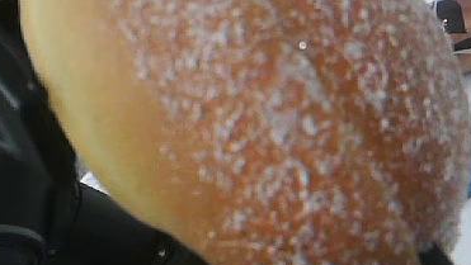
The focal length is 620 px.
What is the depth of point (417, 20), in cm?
10.0
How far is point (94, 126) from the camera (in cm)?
9.0
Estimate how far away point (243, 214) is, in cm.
8.4
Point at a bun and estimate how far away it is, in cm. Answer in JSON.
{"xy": [252, 128], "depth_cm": 8.2}
